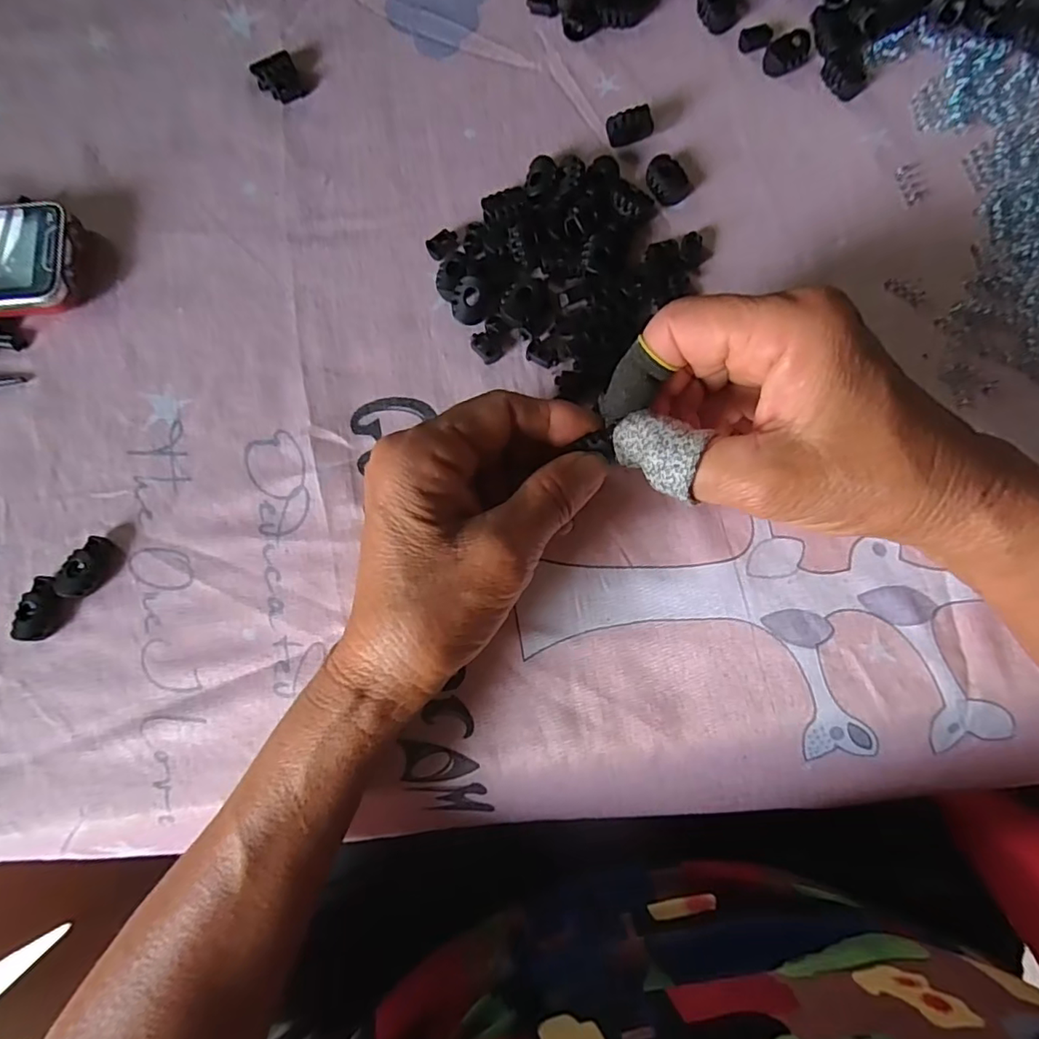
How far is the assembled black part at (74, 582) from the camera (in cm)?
25.6
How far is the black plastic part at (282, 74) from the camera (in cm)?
29.5
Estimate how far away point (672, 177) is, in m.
0.269
